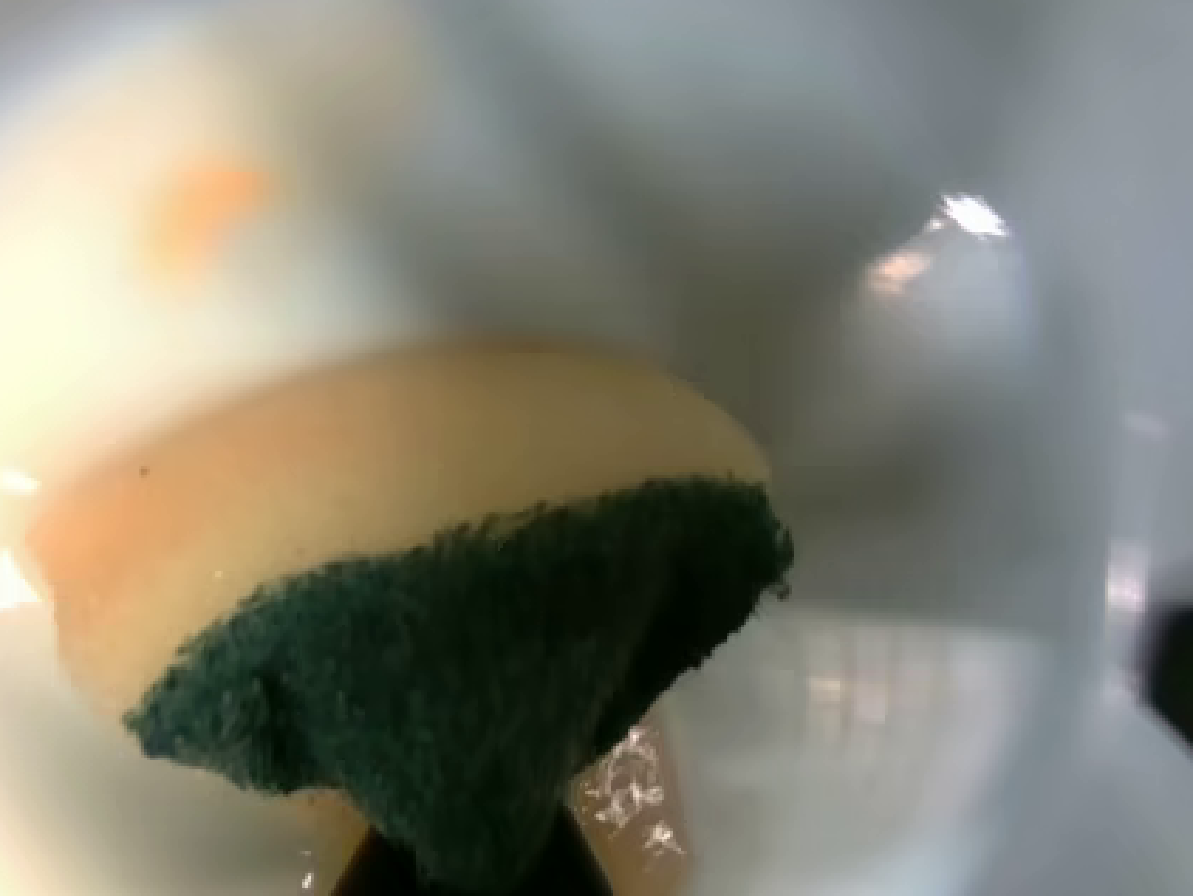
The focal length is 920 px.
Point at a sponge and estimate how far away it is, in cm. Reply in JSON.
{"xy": [411, 566], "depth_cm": 8.0}
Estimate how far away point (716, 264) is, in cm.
9.0
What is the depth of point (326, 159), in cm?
7.6
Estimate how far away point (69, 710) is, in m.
0.086
